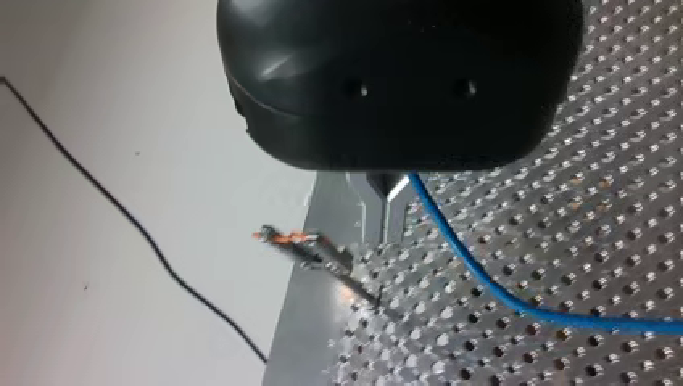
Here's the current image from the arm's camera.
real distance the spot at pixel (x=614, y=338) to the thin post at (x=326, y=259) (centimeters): 20.9
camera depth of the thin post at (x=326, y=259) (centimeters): 26.5
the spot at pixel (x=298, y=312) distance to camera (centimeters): 39.9
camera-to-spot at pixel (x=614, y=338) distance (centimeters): 32.8
